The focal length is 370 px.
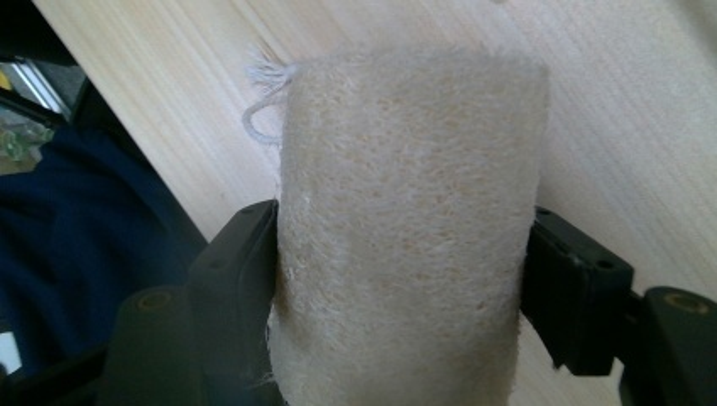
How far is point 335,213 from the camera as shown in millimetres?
70

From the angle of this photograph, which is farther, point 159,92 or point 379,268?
point 159,92

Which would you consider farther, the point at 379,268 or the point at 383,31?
the point at 383,31

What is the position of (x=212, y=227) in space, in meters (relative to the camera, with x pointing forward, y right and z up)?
(0.167, -0.066, -0.011)

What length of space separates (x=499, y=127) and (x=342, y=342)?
51 mm

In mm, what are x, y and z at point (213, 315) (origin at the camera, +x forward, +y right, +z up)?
(67, -26, -21)

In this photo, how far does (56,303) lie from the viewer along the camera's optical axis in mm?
236

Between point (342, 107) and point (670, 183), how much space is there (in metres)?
0.10

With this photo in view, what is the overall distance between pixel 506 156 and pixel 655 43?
0.07 m

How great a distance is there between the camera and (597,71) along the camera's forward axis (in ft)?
0.33

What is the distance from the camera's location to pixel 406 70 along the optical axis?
63 mm

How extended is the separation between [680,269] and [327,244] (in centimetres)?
10.6

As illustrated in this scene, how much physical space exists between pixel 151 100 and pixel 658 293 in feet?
0.60

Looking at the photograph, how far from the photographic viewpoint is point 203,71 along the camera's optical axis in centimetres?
14.8

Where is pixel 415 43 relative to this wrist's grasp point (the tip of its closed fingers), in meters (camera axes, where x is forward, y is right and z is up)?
(0.004, 0.009, 0.057)

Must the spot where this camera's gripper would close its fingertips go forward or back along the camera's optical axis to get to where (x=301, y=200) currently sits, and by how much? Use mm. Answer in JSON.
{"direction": "back", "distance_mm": 38}

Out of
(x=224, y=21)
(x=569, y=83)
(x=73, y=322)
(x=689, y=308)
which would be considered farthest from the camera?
(x=73, y=322)

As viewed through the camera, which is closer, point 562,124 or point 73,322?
point 562,124

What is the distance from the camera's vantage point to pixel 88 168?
10.88 inches

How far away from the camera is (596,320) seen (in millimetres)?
68

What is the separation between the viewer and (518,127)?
0.221ft

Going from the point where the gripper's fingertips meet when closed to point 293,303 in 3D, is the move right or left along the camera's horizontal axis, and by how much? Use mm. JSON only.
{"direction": "left", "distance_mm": 23}

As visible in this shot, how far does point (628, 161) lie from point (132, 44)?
19.1cm

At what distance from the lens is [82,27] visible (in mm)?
165

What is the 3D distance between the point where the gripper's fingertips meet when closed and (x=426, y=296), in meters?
0.04

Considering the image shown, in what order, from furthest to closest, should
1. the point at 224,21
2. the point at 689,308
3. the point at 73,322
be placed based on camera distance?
the point at 73,322
the point at 224,21
the point at 689,308

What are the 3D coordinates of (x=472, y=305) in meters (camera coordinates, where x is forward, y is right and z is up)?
(0.072, 0.022, -0.020)
